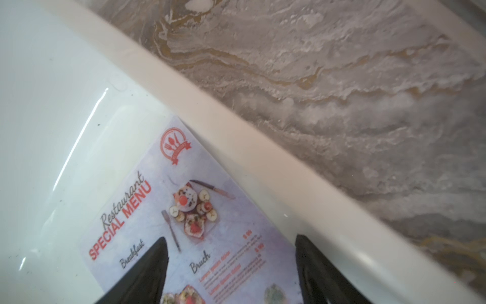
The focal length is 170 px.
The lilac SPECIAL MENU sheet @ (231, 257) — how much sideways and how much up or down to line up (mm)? 1mm to the left, then 15mm down
